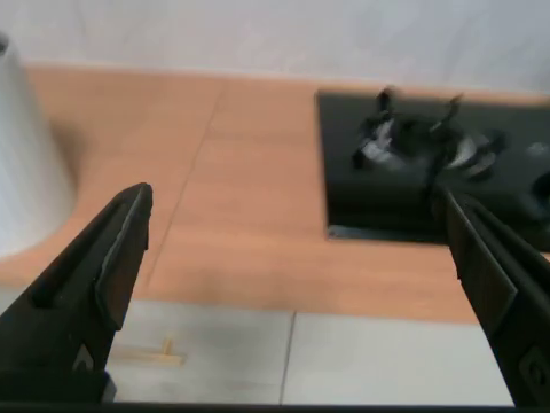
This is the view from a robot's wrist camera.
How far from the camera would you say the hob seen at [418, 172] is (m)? Roughly 0.538 meters.
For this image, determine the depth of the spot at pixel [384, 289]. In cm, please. The depth is 38.8 centimeters.
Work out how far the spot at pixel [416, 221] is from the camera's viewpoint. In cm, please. Close to 46.5 centimeters.
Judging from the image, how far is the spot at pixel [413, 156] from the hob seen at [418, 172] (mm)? Just about 39 millimeters.
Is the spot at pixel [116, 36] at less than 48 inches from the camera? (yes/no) Yes
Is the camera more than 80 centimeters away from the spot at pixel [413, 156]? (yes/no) No
